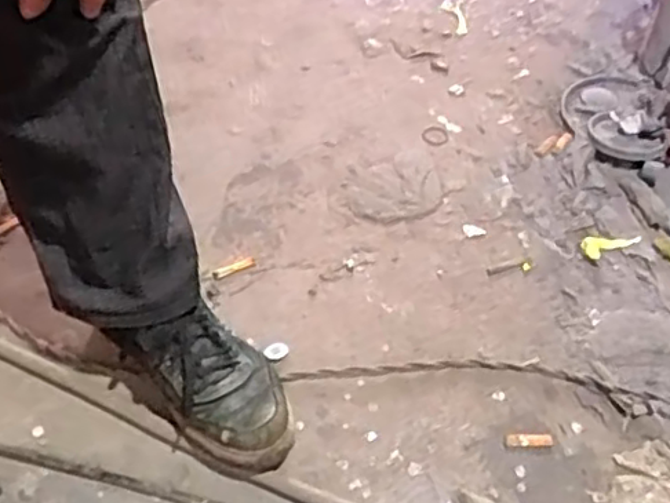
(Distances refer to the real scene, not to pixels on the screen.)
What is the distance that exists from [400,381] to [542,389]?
143 millimetres

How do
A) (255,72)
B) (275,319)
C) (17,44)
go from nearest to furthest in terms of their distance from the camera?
(17,44), (275,319), (255,72)

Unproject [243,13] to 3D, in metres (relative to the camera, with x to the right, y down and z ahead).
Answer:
(-0.135, -0.354, 1.192)

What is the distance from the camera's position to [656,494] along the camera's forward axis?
70.9cm

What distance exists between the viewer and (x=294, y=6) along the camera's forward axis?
47.54 inches

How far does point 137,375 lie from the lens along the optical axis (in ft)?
2.550

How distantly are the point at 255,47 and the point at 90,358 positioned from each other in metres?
0.539

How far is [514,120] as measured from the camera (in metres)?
1.033

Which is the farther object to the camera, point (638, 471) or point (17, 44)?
point (638, 471)

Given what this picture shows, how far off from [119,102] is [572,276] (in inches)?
20.47

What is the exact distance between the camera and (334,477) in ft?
2.361

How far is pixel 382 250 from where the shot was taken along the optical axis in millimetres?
884

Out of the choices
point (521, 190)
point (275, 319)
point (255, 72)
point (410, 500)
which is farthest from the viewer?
point (255, 72)

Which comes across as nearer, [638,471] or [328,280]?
[638,471]

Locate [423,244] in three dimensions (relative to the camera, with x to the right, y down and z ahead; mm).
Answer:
(102, -7, 897)

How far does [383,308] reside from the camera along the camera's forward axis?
837 mm

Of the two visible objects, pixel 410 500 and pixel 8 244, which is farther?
pixel 8 244

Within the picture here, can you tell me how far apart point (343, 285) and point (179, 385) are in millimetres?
227

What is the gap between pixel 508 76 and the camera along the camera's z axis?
3.550ft

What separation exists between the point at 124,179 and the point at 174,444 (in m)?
0.254

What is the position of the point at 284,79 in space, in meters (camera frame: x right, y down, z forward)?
(-0.067, -0.235, 1.091)

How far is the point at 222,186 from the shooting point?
3.146 feet

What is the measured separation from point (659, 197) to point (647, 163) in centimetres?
5.3
